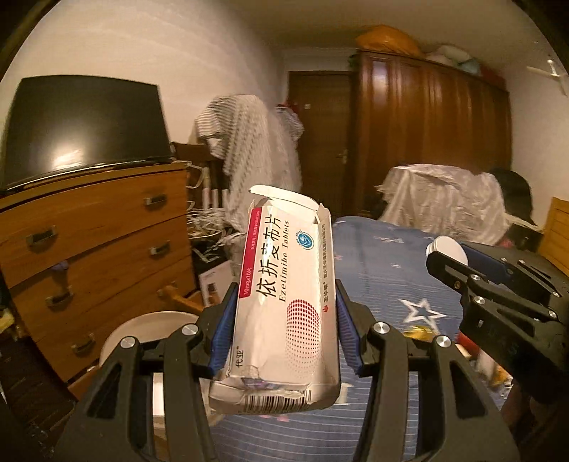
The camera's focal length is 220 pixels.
> What's the 3D distance the point at column 297, row 49 to the point at column 456, row 208? Roughly is fine. Use a full sentence.
From the point at column 297, row 49 to the point at column 456, row 208 it is 269 centimetres.
> what depth is the point at column 366, row 359 at
Roughly is fine. Use a full sentence.
The point at column 366, row 359 has a depth from the camera of 6 centimetres.
> Could you estimate how far the point at column 456, row 208 is from the camera? Roughly is fine. Use a full sentence.
Relative to the camera, the point at column 456, row 208 sits at a depth of 133 centimetres.
